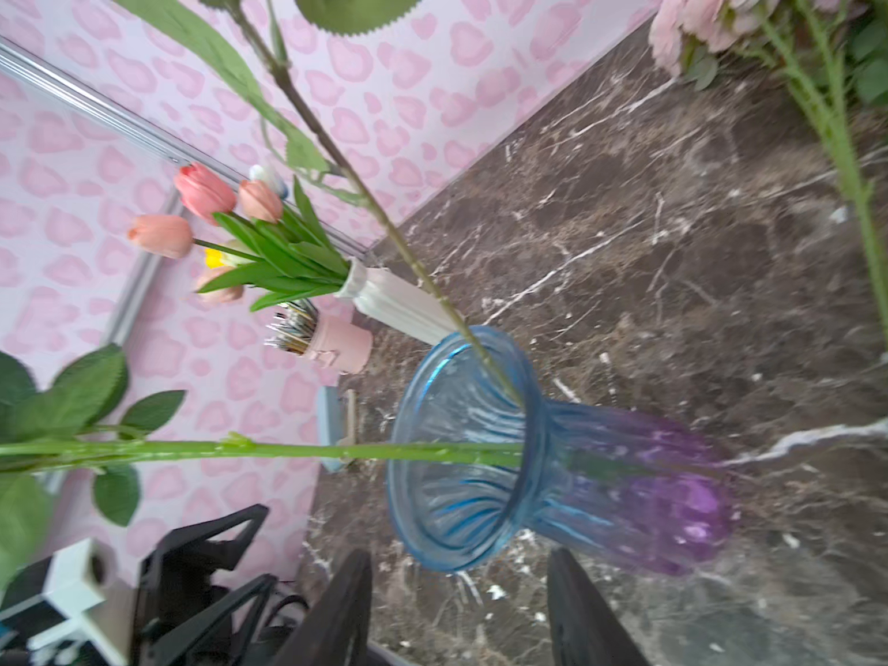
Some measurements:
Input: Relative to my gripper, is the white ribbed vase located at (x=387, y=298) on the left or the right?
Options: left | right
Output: left
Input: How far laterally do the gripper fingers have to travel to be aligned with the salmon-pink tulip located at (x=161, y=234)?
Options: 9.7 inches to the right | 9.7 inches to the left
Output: 9.7 inches to the left
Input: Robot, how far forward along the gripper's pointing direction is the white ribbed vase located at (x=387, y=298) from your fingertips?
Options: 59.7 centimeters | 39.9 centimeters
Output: 39.9 centimeters
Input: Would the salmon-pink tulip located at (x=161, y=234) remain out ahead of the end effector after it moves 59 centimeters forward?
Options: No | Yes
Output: No
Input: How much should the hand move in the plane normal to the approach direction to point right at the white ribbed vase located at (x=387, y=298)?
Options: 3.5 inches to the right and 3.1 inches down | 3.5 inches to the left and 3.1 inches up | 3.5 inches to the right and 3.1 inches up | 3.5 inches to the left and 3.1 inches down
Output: 3.5 inches to the left and 3.1 inches down
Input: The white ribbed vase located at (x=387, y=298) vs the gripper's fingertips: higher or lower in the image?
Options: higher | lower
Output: higher
